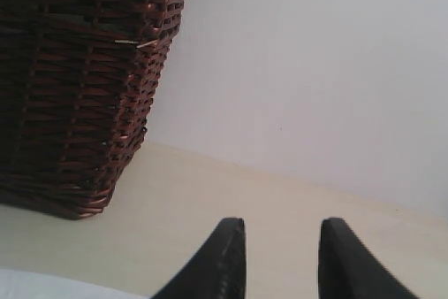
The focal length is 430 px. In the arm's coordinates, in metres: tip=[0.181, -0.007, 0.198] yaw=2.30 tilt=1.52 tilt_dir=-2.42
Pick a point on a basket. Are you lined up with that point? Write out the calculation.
Basket: pixel (91, 1)
Spot straight below the gripper: below the image
Offset right in the image ~ -0.164 m
Offset up in the image ~ 0.301 m
Image right, in the arm's axes = (cos(yaw), sin(yaw)) = (cos(2.30), sin(2.30)) = (-0.666, 0.746)
Image up, in the arm's axes = (-sin(yaw), cos(yaw)) = (-0.746, -0.666)
Move = offset right * image right + offset up * image up = -0.164 * (-0.666, 0.746) + 0.301 * (-0.746, -0.666) = (-0.115, -0.323) m
New position = tip + move = (0.181, -0.007) + (-0.115, -0.323) = (0.066, -0.330) m
Length of the move = sqrt((-0.115)**2 + (-0.323)**2) = 0.343 m
Lined up (within 0.02 m)? 0.343 >= 0.02, so no
